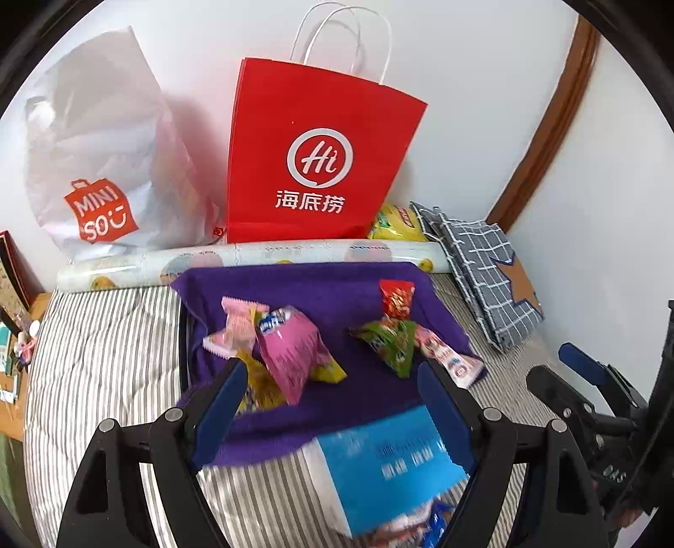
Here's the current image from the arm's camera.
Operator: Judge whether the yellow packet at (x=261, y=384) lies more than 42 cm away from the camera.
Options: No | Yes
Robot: No
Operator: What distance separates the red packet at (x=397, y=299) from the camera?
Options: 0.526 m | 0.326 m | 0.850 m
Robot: 0.326 m
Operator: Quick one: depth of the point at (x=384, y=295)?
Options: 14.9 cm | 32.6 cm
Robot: 32.6 cm
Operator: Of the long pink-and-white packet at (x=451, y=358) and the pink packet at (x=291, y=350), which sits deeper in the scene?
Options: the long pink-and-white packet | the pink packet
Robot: the long pink-and-white packet
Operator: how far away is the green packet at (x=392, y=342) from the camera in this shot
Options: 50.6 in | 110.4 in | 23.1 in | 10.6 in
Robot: 10.6 in
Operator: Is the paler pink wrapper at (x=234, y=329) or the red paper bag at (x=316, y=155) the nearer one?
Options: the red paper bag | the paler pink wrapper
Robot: the paler pink wrapper
